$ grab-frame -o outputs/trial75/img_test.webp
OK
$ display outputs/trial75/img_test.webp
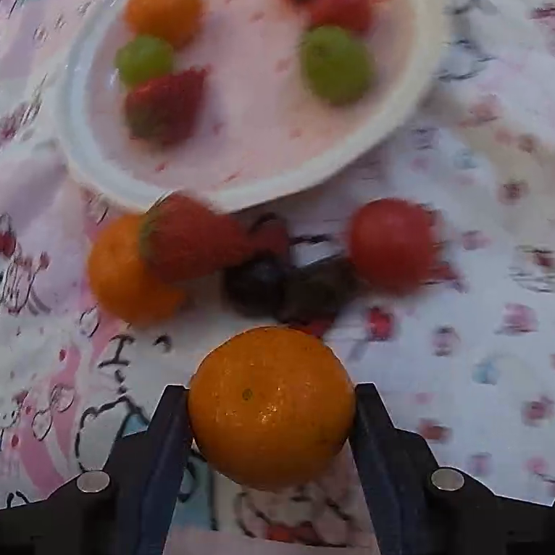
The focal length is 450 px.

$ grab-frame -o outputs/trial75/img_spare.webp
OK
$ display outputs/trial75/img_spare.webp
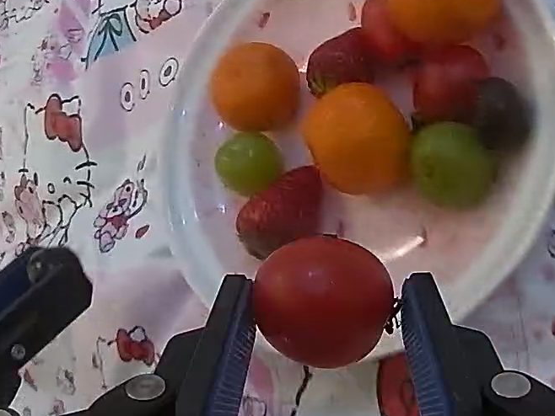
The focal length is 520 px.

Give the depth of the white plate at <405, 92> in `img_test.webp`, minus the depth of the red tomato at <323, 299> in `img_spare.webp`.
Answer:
4 cm.
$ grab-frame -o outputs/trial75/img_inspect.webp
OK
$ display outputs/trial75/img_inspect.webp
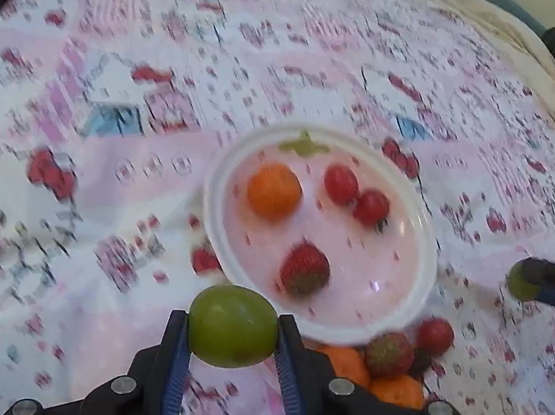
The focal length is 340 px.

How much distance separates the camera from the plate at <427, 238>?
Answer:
Around 26 cm.
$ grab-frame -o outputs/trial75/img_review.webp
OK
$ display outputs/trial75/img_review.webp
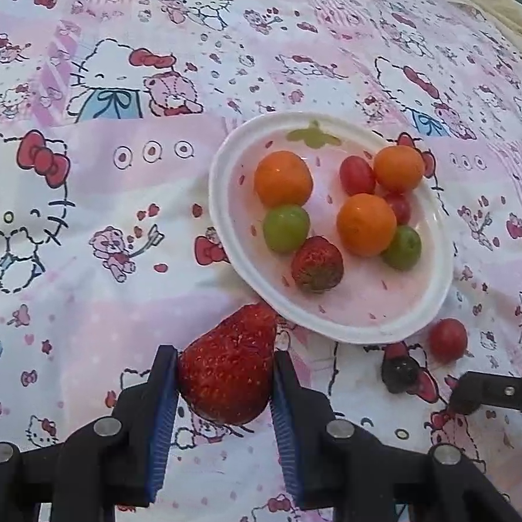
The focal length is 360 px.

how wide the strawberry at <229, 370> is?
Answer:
Around 3 cm.
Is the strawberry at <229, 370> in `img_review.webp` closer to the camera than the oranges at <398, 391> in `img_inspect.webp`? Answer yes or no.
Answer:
Yes.
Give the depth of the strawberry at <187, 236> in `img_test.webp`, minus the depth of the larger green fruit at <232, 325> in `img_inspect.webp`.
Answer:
3 cm.
